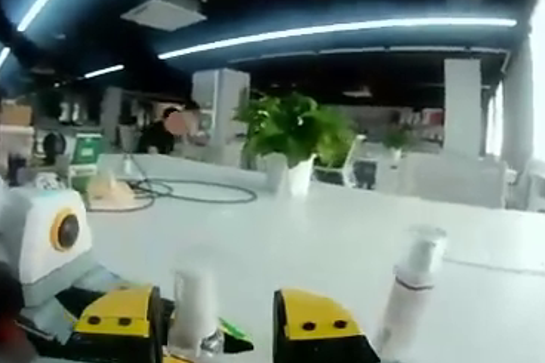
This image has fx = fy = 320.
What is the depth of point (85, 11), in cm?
386.7
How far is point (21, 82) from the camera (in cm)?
490.3
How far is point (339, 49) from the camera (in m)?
4.614
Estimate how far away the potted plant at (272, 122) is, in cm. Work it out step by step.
Actual span: about 25.6 cm
Edges: (249, 102), (314, 158)
Span in pixels = sqrt((314 - 249)^2 + (158 - 102)^2) = 86 px
Depth = focal length * actual span / span in pixels = 320 * 25.6 / 86 = 95.3 cm
